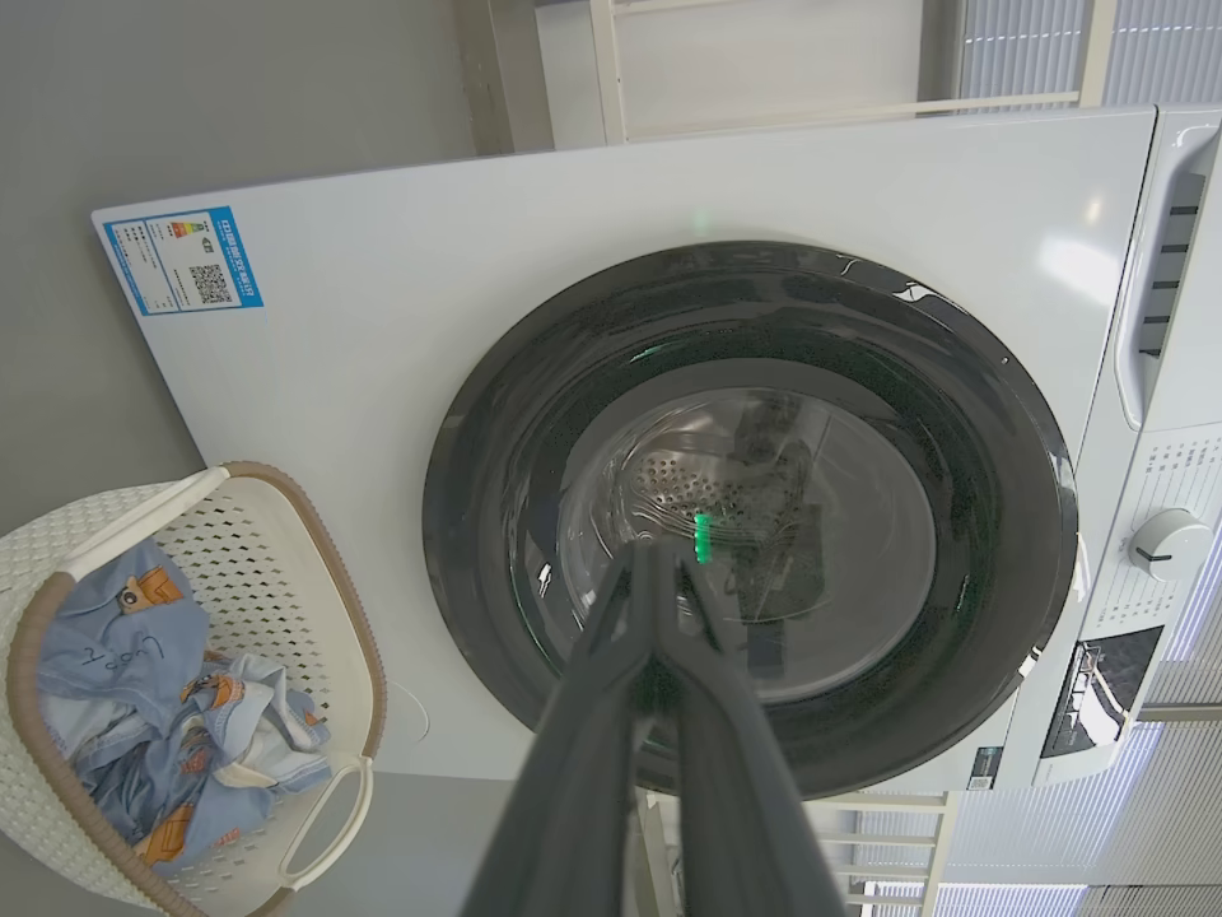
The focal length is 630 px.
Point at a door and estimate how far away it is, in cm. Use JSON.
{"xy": [494, 534], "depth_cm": 46.0}
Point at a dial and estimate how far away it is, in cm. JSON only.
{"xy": [1170, 544], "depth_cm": 44.0}
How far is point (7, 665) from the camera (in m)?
0.277
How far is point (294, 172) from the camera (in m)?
0.620
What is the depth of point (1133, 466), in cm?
42.4
